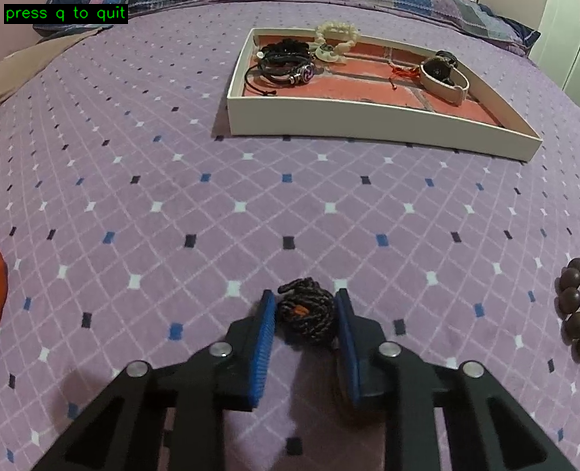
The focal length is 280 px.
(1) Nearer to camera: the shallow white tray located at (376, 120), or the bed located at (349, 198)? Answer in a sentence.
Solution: In the depth comparison of the shallow white tray located at (376, 120) and the bed located at (349, 198), the closer one is the bed.
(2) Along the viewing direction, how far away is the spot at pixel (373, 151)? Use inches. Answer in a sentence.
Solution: In this image, the depth of the spot at pixel (373, 151) is roughly 8.1 inches.
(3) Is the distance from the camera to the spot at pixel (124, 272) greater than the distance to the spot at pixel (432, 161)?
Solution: No
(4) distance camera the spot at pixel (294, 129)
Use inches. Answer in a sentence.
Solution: In camera coordinates, the spot at pixel (294, 129) has a depth of 8.2 inches.
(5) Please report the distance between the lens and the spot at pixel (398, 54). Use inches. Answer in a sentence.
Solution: From the lens, the spot at pixel (398, 54) is about 13.8 inches away.
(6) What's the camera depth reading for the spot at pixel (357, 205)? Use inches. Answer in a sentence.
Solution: From where the picture was taken, the spot at pixel (357, 205) is about 6.7 inches away.
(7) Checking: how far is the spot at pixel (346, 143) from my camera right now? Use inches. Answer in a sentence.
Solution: From where the picture was taken, the spot at pixel (346, 143) is about 8.3 inches away.
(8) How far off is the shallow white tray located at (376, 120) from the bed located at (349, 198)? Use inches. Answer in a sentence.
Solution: A string stretched from the bed located at (349, 198) to the shallow white tray located at (376, 120) would measure 3.1 inches.
